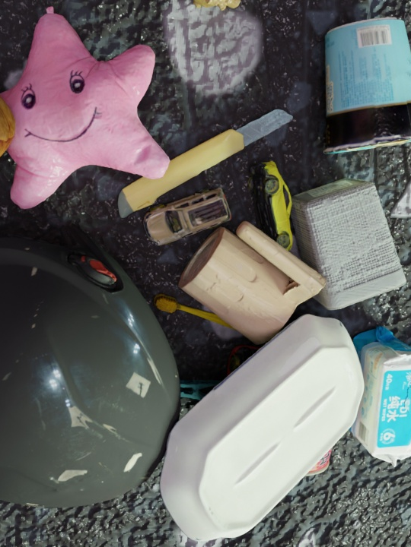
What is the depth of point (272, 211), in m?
0.722
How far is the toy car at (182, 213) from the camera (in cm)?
72.7
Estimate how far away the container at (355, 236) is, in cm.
74.0
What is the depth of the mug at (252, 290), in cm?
71.6
